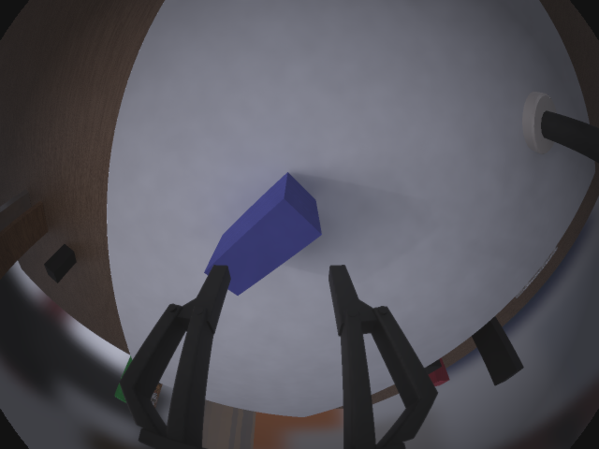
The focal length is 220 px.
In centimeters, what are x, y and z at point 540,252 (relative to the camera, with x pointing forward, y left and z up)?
(27.7, -55.4, -6.3)

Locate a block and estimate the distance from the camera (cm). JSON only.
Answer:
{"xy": [268, 234], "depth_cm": 16.6}

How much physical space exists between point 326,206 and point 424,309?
279 mm

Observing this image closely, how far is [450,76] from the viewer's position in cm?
14.8

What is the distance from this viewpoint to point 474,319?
1.227 feet

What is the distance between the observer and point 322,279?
27.8 centimetres

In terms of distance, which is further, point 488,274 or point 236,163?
point 488,274

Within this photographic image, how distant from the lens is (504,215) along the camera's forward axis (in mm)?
230

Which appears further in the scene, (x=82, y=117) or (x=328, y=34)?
(x=82, y=117)

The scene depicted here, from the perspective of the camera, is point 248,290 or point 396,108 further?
point 248,290

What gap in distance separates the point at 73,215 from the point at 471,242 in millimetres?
2506

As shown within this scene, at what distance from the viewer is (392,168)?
203 millimetres

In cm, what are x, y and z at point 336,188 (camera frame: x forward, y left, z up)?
(21.5, -3.7, 3.6)

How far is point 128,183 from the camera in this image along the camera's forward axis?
0.674 feet

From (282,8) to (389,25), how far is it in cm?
9.8

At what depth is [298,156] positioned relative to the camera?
198mm

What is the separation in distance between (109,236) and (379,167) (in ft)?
1.239

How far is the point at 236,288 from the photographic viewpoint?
197 mm
